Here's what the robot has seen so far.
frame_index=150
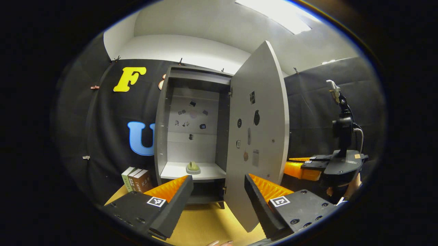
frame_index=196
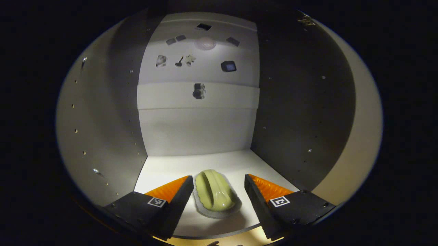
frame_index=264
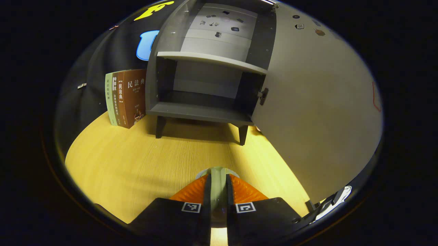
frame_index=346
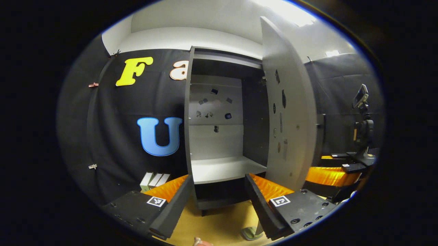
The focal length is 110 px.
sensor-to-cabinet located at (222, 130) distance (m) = 0.732
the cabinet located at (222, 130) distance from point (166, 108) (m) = 0.454
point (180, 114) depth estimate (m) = 0.784
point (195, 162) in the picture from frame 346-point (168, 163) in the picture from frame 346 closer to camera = point (195, 162) in the picture from frame 346
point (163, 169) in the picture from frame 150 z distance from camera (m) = 0.535
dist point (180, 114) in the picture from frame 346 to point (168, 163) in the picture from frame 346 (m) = 0.436
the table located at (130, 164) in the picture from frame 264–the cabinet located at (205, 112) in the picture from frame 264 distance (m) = 0.315
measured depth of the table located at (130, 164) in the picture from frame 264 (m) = 0.234
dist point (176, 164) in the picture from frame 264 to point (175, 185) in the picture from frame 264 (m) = 0.080
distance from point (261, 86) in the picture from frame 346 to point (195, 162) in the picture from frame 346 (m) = 0.624
